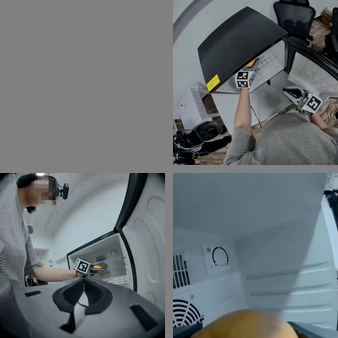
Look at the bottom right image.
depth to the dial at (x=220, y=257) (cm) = 21
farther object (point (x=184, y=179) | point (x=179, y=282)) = point (x=179, y=282)
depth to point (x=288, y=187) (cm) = 11
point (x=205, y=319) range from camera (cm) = 14
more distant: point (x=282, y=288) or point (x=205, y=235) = point (x=282, y=288)
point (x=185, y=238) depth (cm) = 15
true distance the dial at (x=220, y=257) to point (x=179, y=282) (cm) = 10
